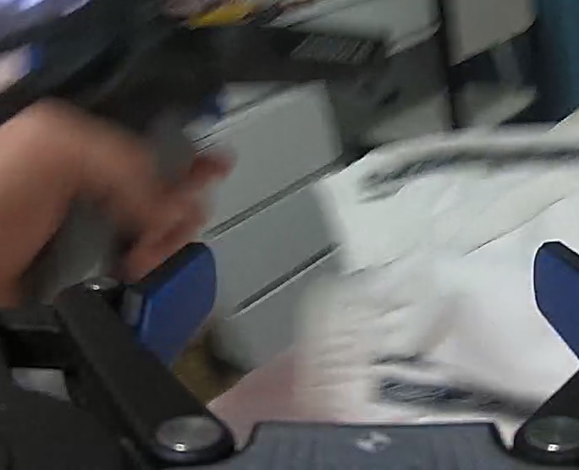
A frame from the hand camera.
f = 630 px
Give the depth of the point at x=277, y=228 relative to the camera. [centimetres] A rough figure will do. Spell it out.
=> one hundred thirty-nine centimetres
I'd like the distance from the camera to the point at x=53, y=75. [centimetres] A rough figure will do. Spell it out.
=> eighteen centimetres
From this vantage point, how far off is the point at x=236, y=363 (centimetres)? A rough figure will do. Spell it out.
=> one hundred thirty-seven centimetres
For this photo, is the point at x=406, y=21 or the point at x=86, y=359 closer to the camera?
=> the point at x=86, y=359
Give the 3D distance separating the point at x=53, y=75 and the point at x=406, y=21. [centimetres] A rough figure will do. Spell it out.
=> one hundred twenty-seven centimetres
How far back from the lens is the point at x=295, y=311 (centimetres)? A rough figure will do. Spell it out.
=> one hundred forty-five centimetres
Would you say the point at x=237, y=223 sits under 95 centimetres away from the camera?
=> no
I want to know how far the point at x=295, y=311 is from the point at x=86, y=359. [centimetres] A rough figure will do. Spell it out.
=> one hundred thirty-nine centimetres
